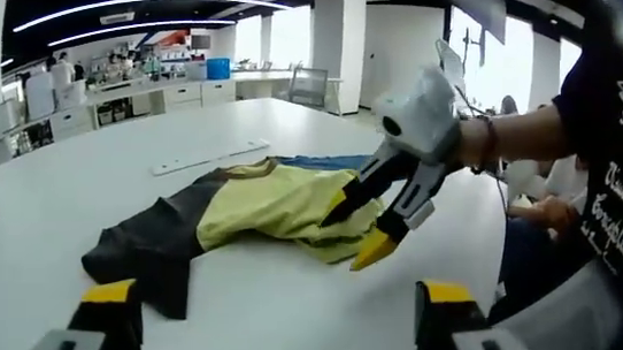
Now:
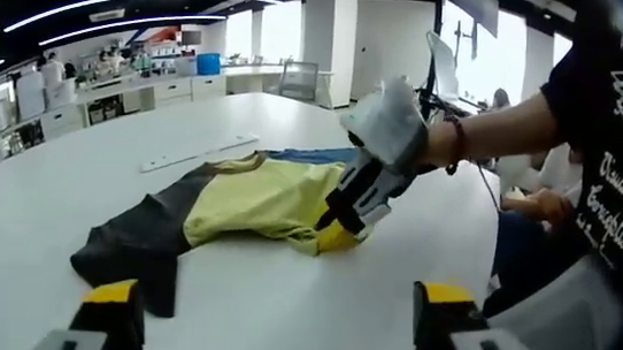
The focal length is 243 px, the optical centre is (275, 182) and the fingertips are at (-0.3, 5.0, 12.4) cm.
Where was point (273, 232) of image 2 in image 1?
[286, 238]
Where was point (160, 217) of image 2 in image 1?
[172, 220]
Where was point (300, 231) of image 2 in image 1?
[312, 236]
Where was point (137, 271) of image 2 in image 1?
[148, 273]
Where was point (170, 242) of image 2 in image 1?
[183, 245]
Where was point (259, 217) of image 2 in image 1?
[272, 222]
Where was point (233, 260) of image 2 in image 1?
[246, 265]
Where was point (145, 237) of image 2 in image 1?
[158, 240]
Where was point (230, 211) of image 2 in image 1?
[243, 215]
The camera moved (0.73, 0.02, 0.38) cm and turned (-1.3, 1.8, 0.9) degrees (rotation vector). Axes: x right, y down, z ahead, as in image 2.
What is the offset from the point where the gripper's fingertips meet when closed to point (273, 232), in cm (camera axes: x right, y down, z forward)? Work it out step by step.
In image 1: (286, 238)
Lens distortion: small
With the camera's turn undone = (286, 238) rotated by (1.3, -1.8, -0.9) degrees = (279, 232)
Parallax in x = 279 - 273 = 6 px, too small to triangulate
Estimated depth ≈ 29.7 cm
Right of the camera = (x - centre x) * depth / focal length = (273 - 275) * 29.7 / 243 = -0.2 cm
Down from the camera = (y - centre y) * depth / focal length = (232 - 182) * 29.7 / 243 = 6.1 cm
Offset = (right, down, depth) - fingertips = (-0.2, 6.1, 29.7) - (-0.3, 5.0, 12.4) = (0.1, 1.1, 17.3) cm
Would closing now pinch that exact spot? no
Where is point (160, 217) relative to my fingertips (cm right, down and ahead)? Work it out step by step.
In image 1: (172, 220)
Lens distortion: small
With the camera's turn undone = (172, 220) rotated by (1.3, -1.8, -0.9) degrees = (164, 217)
Parallax in x = 164 - 160 = 4 px, too small to triangulate
Estimated depth ≈ 31.6 cm
Right of the camera ≈ -16.4 cm
Down from the camera ≈ 4.9 cm
Offset = (right, down, depth) - fingertips = (-16.4, 4.9, 31.6) - (-0.3, 5.0, 12.4) = (-16.1, -0.1, 19.2) cm
Would closing now pinch that exact spot? no
